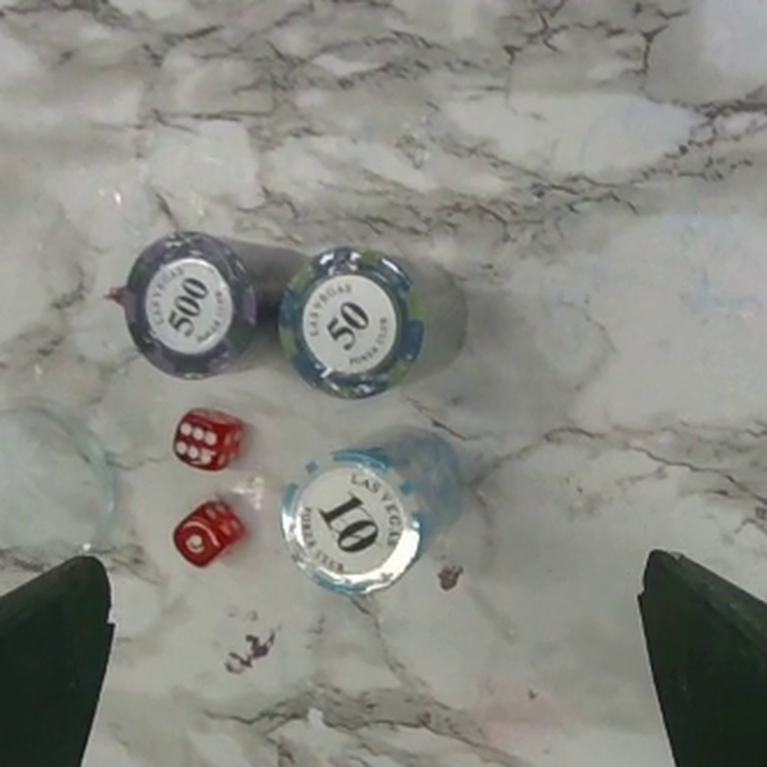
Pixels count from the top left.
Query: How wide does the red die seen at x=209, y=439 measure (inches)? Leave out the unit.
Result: 0.9
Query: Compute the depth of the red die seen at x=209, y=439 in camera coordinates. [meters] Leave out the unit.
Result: 0.307
